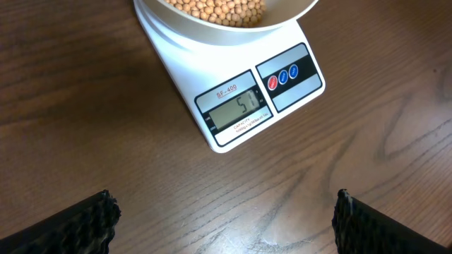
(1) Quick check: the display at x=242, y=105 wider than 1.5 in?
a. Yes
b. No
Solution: b.
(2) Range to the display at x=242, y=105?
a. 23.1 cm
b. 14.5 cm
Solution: a.
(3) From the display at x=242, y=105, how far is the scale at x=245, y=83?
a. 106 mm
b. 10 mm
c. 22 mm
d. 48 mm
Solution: c.
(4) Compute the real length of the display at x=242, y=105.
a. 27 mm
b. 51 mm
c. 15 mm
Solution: b.
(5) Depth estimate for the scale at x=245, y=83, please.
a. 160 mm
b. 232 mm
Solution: b.
